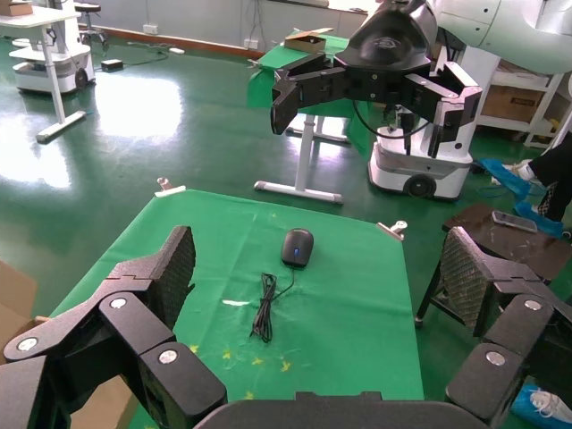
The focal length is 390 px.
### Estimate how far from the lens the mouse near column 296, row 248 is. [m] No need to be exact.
0.8 m or so.

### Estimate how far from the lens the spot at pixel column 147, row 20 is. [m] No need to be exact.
4.8 m or so.

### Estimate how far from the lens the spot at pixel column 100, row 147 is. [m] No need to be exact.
2.7 m or so.

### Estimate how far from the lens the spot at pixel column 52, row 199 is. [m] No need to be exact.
2.1 m or so.

